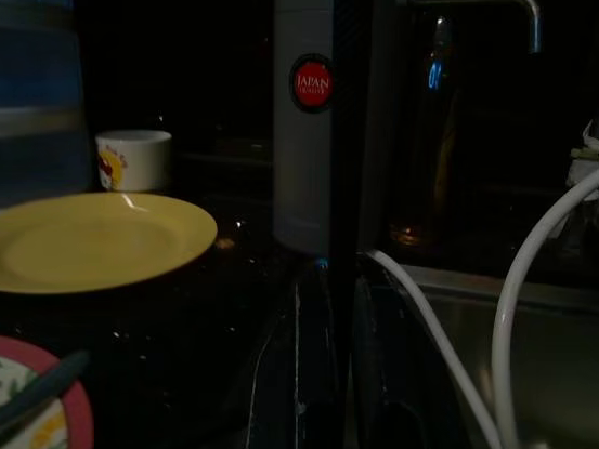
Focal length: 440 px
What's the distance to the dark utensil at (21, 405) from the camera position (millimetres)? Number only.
222
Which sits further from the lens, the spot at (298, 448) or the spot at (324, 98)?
spot at (324, 98)
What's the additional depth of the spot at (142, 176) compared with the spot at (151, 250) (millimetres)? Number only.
132
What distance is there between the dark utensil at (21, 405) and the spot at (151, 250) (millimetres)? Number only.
210
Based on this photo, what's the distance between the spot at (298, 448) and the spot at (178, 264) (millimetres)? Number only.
331
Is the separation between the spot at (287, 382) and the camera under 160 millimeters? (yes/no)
yes
